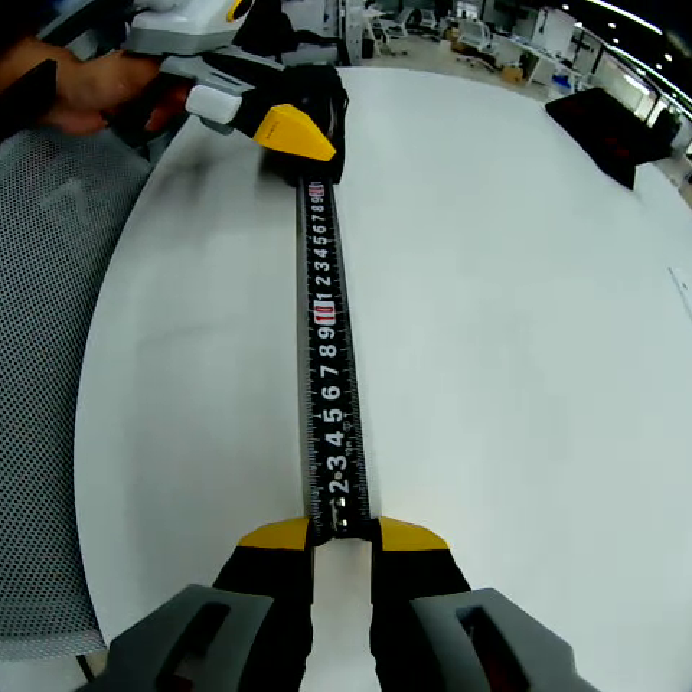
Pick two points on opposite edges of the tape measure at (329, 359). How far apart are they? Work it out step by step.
Physical span ≈ 2.1 cm
Edge pixels: (307, 362), (354, 357)
Span in the image = √((354 − 307)² + (362 − 357)²) = 47 px
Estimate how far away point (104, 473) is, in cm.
12.9
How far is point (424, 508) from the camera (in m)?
0.128
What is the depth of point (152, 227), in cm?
19.3
